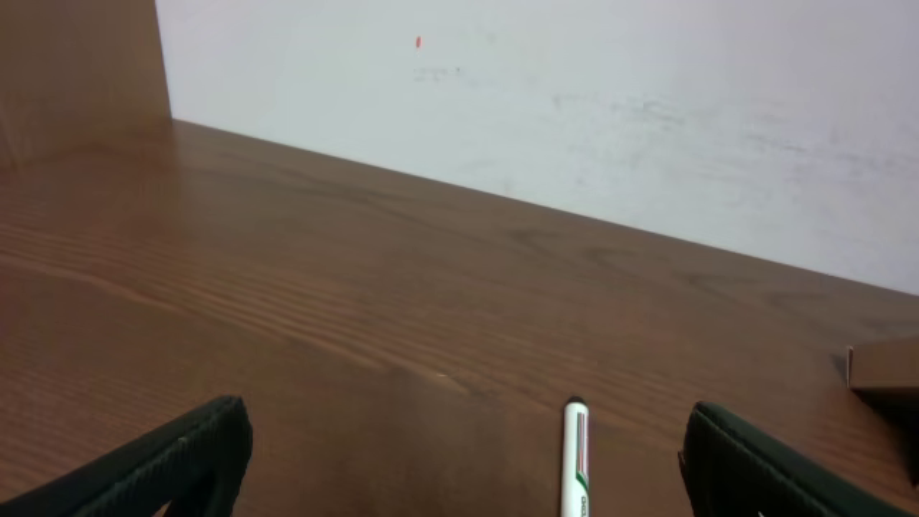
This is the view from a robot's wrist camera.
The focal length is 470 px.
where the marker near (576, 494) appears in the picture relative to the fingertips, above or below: below
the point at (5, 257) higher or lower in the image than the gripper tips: higher
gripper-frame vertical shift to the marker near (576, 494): 15.6 cm down
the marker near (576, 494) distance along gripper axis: 10.1 cm
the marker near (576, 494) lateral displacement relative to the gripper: 6.3 cm to the right
